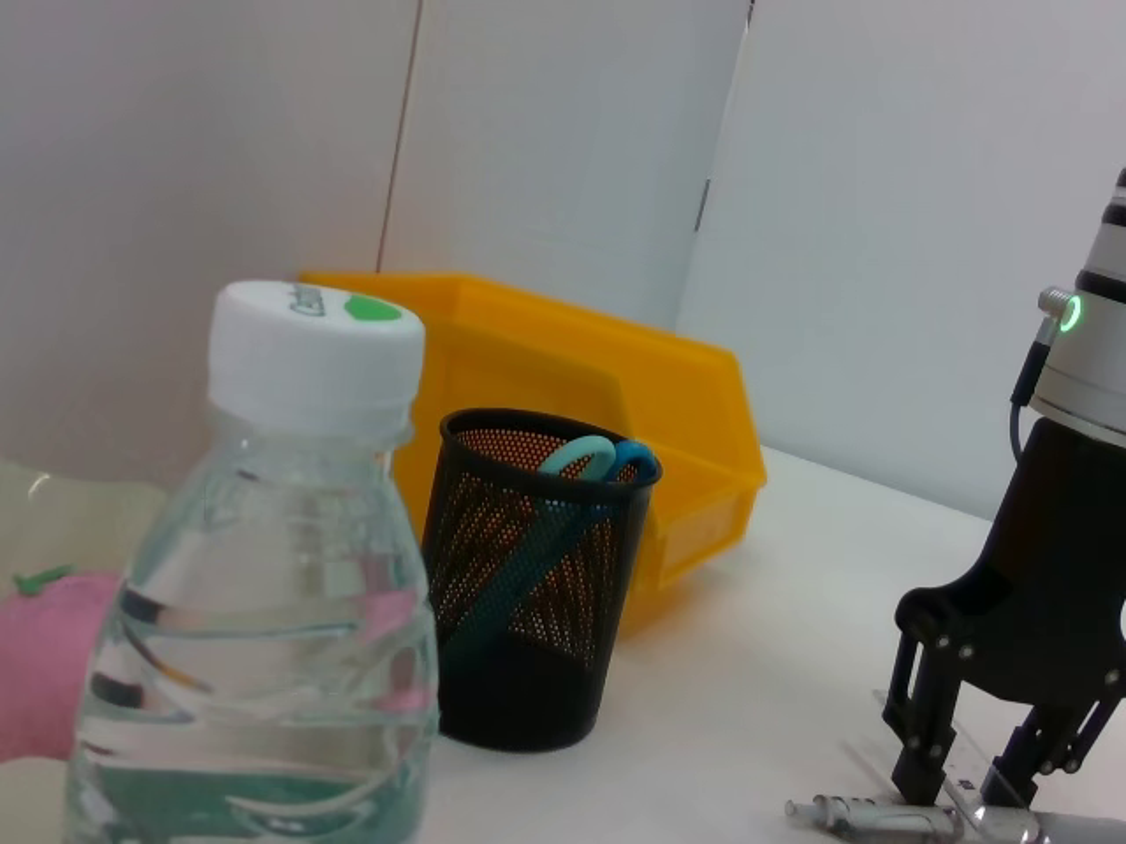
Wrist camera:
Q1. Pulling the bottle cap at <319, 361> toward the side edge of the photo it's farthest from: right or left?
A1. Right

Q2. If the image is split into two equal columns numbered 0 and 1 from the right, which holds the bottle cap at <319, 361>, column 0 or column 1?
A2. Column 1

